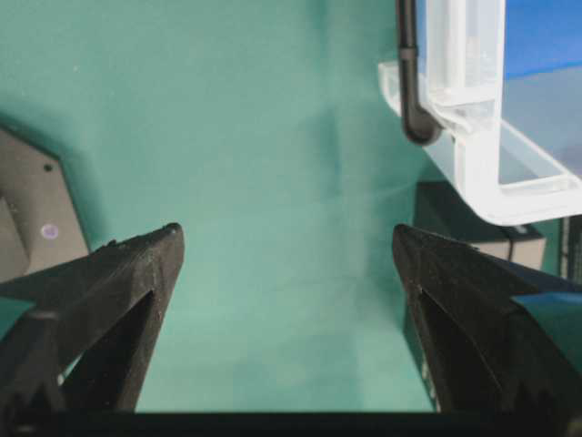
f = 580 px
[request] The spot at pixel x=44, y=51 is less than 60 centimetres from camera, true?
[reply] Yes
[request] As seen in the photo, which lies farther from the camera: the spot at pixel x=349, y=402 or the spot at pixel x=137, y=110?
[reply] The spot at pixel x=349, y=402 is the more distant one.
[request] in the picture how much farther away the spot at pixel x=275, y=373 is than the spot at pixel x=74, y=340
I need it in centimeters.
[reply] 39.3 centimetres.
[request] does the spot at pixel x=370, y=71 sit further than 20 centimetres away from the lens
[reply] Yes
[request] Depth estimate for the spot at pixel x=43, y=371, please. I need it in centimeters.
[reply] It's about 9.1 centimetres away.
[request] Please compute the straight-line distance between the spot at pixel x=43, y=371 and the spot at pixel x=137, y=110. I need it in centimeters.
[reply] Roughly 30.2 centimetres.
